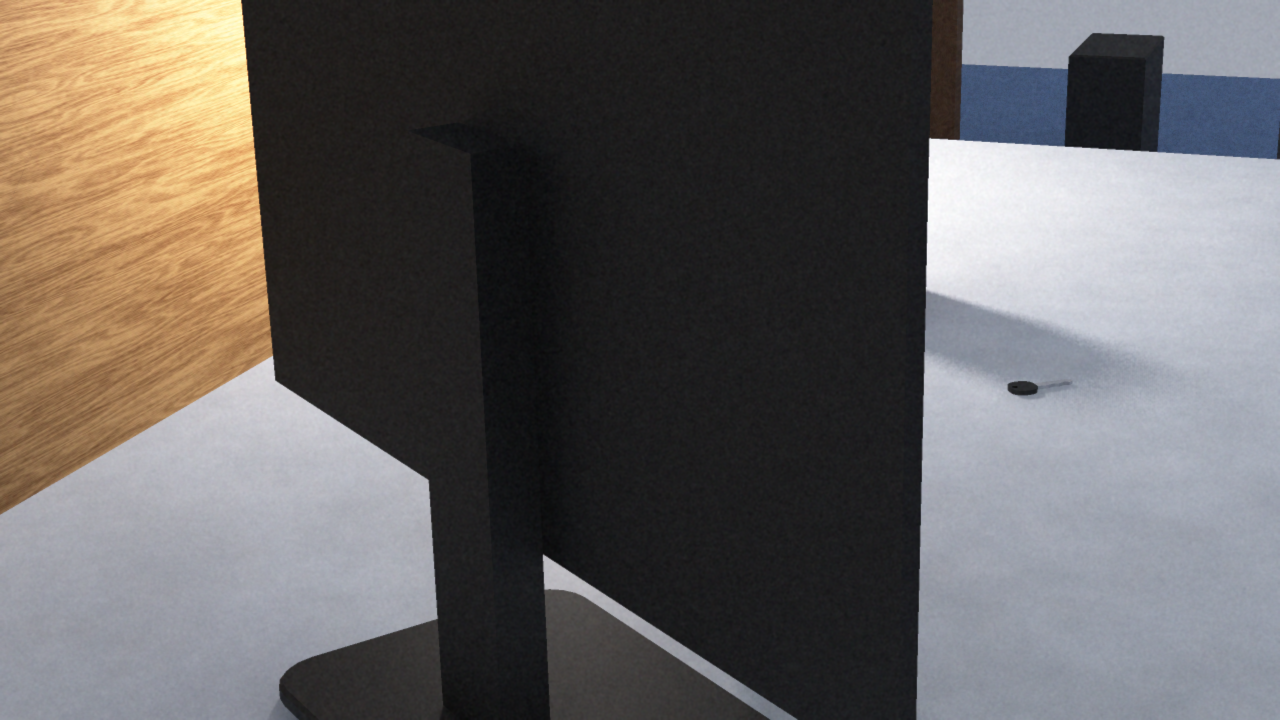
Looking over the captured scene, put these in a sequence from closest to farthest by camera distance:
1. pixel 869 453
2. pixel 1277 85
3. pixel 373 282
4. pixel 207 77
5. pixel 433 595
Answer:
1. pixel 869 453
2. pixel 373 282
3. pixel 433 595
4. pixel 207 77
5. pixel 1277 85

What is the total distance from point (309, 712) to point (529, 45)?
13.13 inches

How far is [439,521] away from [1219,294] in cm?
83.7

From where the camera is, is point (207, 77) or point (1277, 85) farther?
point (1277, 85)

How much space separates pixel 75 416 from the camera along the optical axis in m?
1.694

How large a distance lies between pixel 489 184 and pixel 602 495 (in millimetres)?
134

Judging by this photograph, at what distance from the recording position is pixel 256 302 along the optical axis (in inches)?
76.50

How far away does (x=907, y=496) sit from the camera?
0.643 m

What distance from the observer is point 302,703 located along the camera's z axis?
922 millimetres

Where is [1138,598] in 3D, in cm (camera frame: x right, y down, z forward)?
(25.8, 12.3, 102.6)

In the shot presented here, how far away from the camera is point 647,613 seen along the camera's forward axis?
795mm

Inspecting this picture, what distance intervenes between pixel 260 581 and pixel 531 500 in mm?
282

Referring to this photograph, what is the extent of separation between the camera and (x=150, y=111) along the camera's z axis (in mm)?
1751

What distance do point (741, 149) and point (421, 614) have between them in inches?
17.04

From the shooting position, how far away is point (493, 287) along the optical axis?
0.808 metres

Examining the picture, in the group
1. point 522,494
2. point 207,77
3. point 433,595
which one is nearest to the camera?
point 522,494

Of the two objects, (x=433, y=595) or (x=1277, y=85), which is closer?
(x=433, y=595)

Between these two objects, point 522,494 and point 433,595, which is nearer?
point 522,494

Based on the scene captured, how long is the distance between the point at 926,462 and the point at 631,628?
294mm

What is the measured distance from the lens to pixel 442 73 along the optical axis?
84.9 centimetres

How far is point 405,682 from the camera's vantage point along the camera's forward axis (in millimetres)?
939

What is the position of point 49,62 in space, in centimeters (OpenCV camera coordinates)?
(-48.1, -24.2, 161.7)

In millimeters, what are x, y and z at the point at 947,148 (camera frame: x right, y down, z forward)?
(309, -213, 1998)
